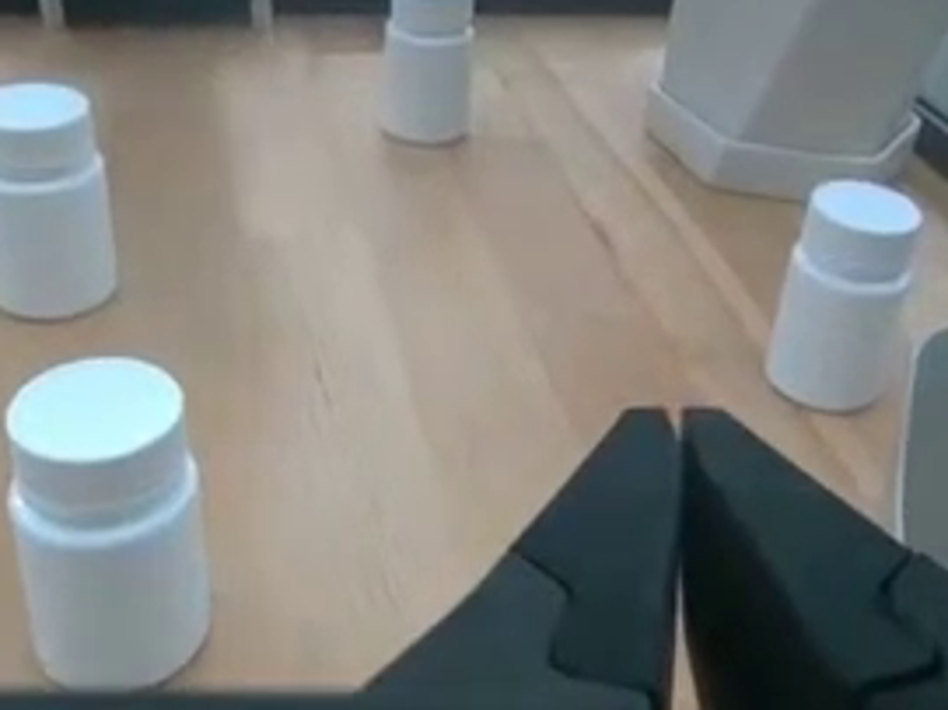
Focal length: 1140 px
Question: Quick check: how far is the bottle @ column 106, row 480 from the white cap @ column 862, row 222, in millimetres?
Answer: Approx. 235 mm

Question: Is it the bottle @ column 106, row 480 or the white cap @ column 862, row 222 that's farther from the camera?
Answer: The white cap

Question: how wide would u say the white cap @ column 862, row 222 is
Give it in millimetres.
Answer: Approx. 35 mm

